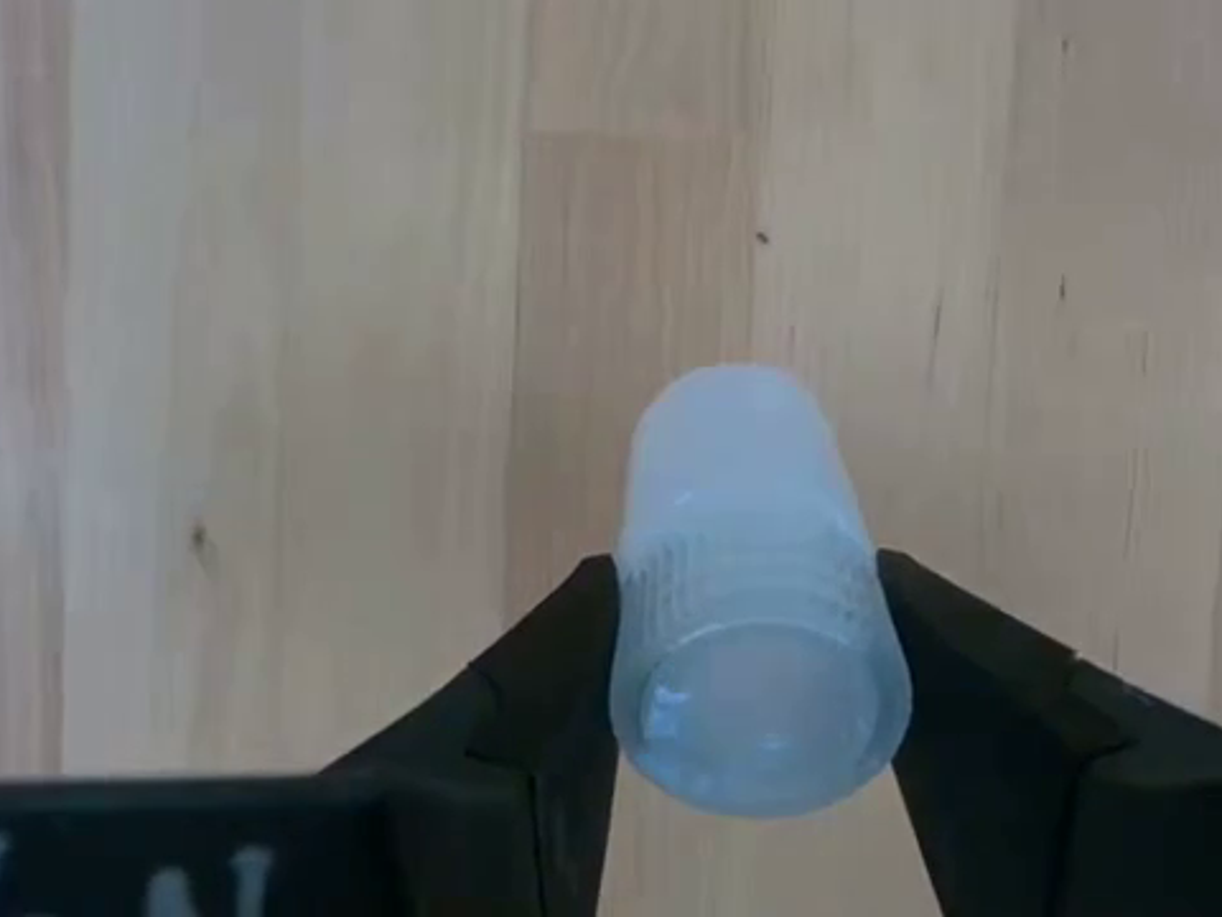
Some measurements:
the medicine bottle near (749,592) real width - 3.0 cm.
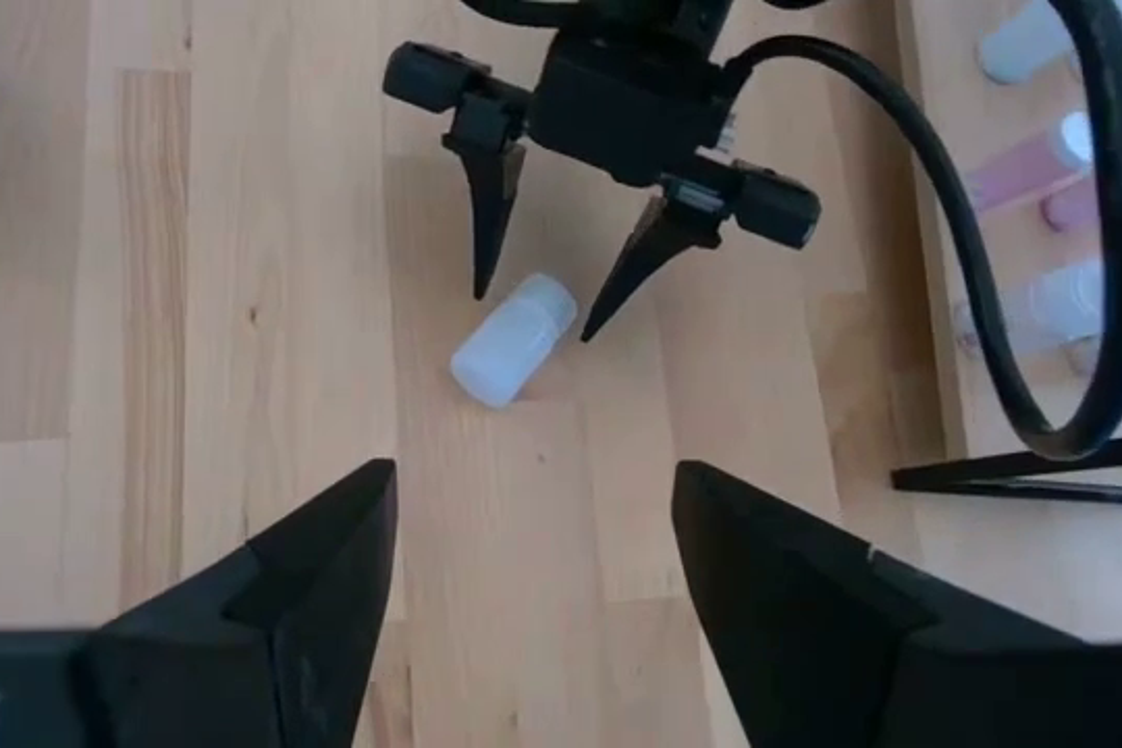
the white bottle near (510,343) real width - 3.4 cm.
